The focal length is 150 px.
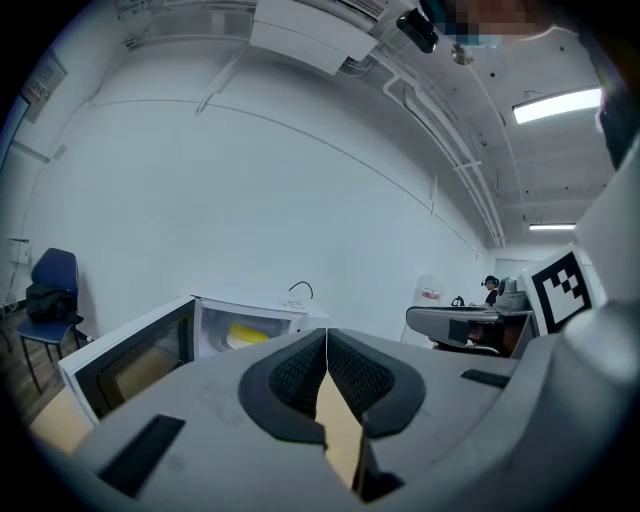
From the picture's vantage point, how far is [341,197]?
110.0 centimetres

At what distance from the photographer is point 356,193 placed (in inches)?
45.39

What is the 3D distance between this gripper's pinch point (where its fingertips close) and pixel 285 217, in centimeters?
91.7

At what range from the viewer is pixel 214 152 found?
725 millimetres

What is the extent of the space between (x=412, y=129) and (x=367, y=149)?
972mm

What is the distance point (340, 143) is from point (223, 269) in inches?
50.40

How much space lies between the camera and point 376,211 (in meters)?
1.242

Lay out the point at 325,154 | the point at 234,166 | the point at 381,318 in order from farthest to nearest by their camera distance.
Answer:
the point at 381,318 > the point at 325,154 > the point at 234,166

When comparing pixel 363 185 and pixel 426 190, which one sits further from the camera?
pixel 426 190

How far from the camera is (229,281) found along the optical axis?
0.821 metres

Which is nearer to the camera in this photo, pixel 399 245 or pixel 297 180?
pixel 297 180

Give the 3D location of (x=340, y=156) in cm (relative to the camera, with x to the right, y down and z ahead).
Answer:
(14.4, -79.1, 108.3)

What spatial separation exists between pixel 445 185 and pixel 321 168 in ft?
6.645

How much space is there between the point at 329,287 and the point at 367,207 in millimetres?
723

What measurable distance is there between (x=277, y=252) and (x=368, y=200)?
0.850m

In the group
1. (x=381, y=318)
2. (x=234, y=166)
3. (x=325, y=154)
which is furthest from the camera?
(x=381, y=318)

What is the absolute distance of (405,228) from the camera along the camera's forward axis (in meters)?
1.407

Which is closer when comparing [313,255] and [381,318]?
[313,255]

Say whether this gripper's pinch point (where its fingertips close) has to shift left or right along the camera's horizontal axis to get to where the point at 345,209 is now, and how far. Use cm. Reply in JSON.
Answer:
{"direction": "right", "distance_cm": 16.7}

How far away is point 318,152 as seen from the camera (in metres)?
1.008

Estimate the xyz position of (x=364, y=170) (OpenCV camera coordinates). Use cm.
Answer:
(36.1, -72.8, 117.8)

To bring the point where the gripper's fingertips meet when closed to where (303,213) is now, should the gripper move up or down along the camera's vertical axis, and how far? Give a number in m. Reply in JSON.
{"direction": "up", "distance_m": 0.332}

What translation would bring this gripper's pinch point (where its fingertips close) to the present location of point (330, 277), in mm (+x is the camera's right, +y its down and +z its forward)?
(50, 113, 983)

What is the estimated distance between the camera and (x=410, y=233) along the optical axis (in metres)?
1.441

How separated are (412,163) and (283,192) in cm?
155.9

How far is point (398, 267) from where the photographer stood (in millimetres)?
1385

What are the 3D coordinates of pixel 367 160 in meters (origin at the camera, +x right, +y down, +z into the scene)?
(0.401, -0.843, 1.192)
